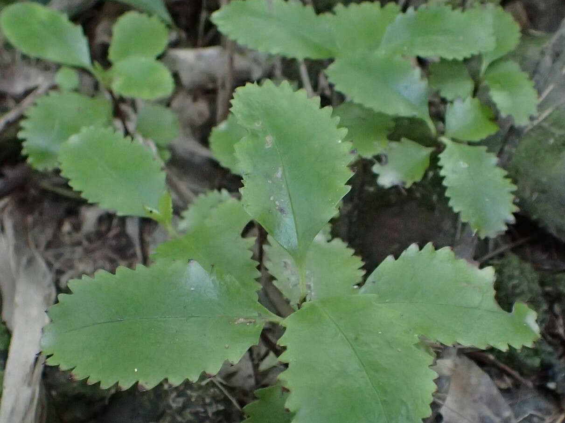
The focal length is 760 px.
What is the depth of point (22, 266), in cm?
32.6
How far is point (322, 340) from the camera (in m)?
0.227
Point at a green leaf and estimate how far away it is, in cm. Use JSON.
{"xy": [151, 324], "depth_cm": 23.4}
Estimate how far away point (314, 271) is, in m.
0.269
